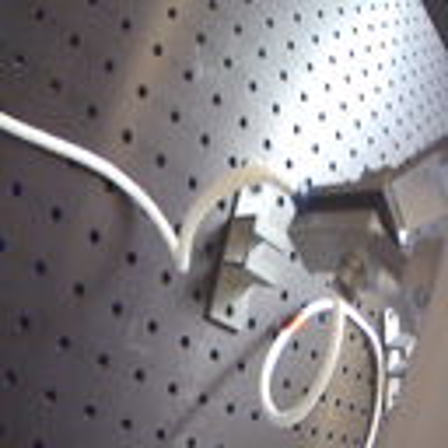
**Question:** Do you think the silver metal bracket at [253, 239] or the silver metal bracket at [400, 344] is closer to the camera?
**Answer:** The silver metal bracket at [253, 239].

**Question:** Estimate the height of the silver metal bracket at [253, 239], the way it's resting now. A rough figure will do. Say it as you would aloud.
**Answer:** Three centimetres.

